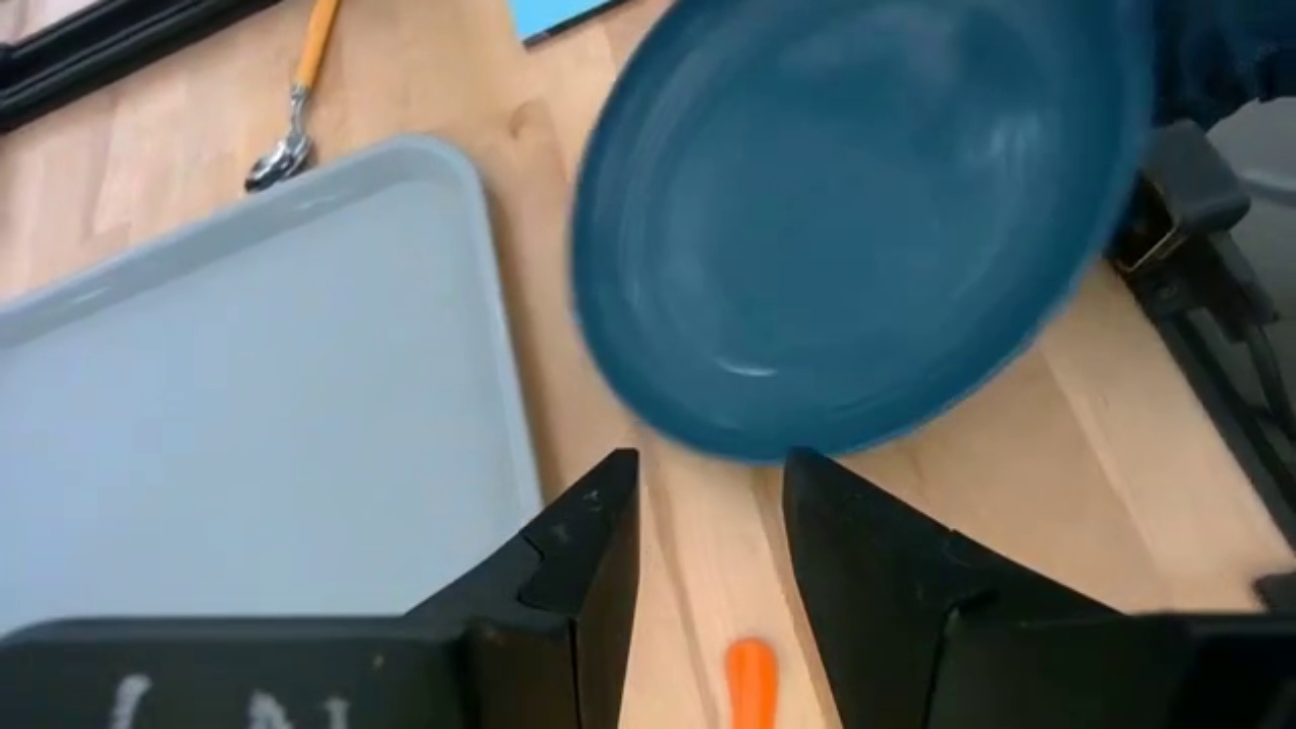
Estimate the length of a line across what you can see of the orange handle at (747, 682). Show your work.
True size ~ 2.2 cm
Endpoints: (725, 682), (778, 682)
Size in the image = 778 - 725 = 53 px
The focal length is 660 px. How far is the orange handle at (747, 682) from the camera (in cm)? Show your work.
Depth = focal length * true size / size in the image = 660 * 2.2 / 53 = 27.4 cm
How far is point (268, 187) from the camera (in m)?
0.442
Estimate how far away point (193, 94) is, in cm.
50.4
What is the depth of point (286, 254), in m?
0.423
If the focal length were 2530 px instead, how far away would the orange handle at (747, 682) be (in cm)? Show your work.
Depth = focal length * true size / size in the image = 2530 * 2.2 / 53 = 105.0 cm
